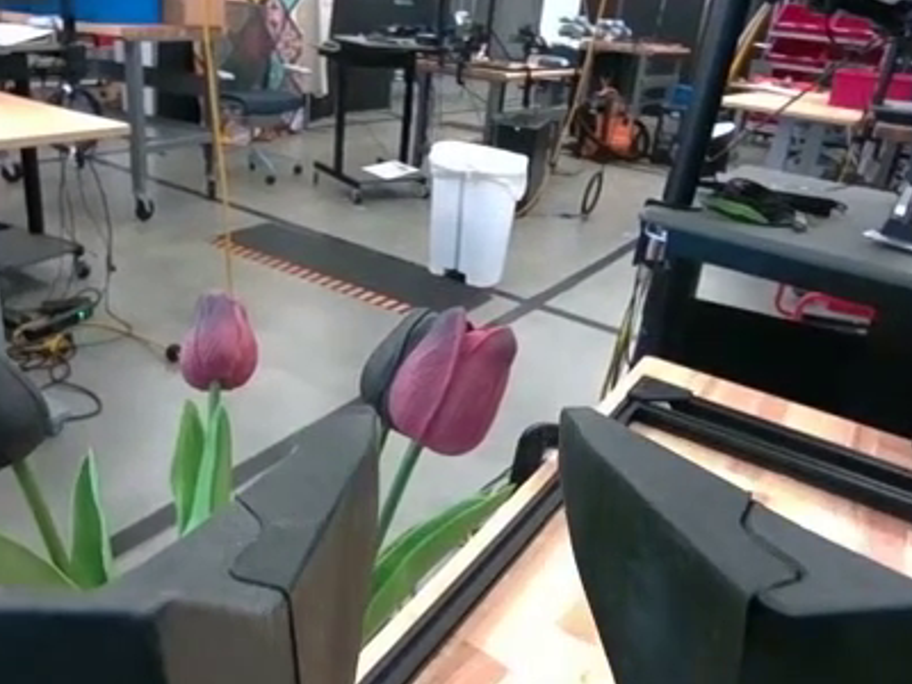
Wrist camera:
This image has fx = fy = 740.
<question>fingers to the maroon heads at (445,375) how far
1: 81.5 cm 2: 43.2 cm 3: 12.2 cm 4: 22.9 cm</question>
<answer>3</answer>
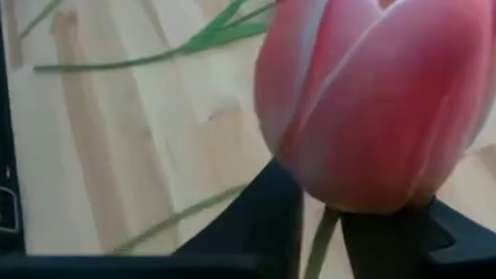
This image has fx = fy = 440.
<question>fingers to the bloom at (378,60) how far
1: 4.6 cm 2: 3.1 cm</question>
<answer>1</answer>
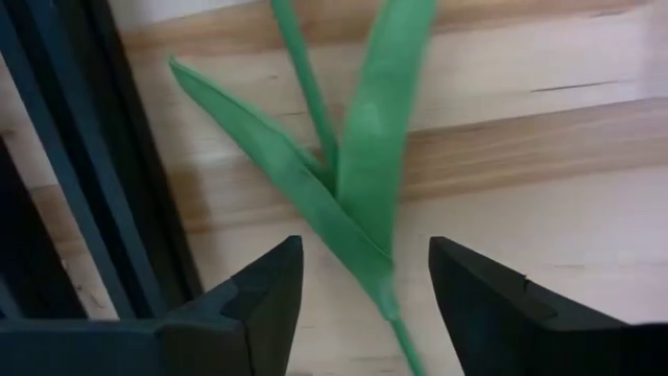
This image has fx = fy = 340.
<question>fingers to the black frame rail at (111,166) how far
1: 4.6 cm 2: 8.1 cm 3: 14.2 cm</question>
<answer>2</answer>
